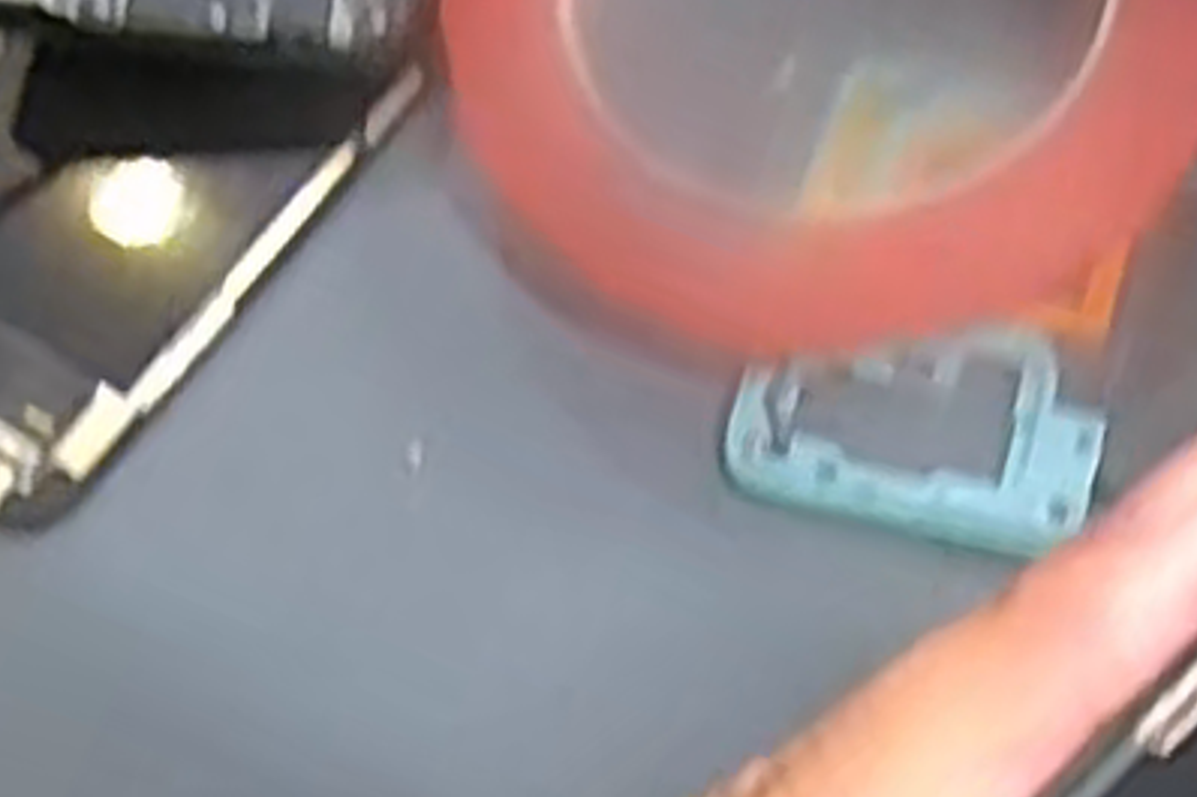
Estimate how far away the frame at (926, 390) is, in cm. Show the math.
Endpoints: (739, 380), (1101, 463)
True span: about 5.1 cm
Apparent span = sqrt((1101 - 739)^2 + (463 - 380)^2) = 371 px
Focal length: about 1950 px
Distance = focal length * true span / apparent span = 1950 * 5.1 / 371 = 26.8 cm
